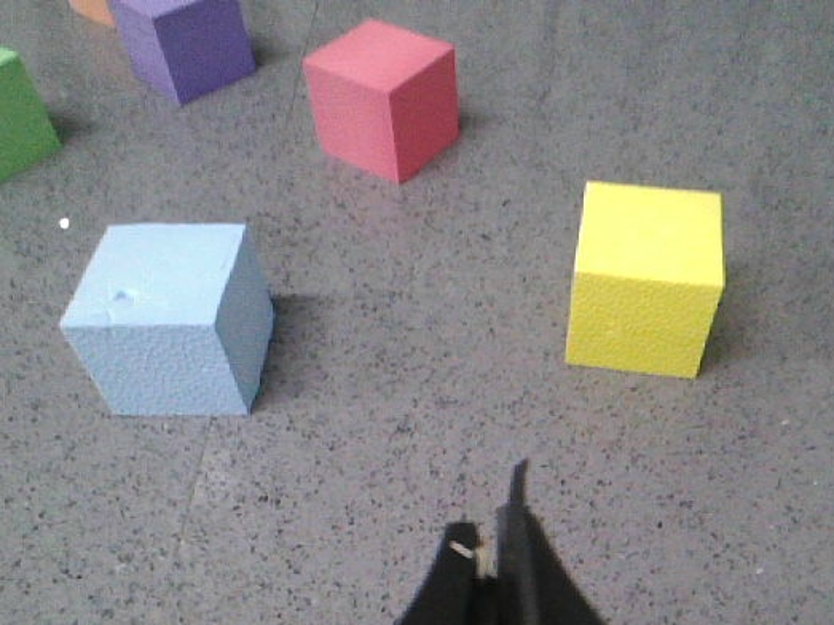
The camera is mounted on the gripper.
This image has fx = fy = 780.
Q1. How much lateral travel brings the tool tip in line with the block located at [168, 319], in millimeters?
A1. 125 mm left

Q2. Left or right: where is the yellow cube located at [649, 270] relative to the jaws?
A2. right

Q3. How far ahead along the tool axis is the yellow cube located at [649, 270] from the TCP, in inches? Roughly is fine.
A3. 8 in

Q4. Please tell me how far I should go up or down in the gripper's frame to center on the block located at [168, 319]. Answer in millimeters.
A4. 20 mm down

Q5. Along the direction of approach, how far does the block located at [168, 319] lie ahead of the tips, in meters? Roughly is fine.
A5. 0.19 m

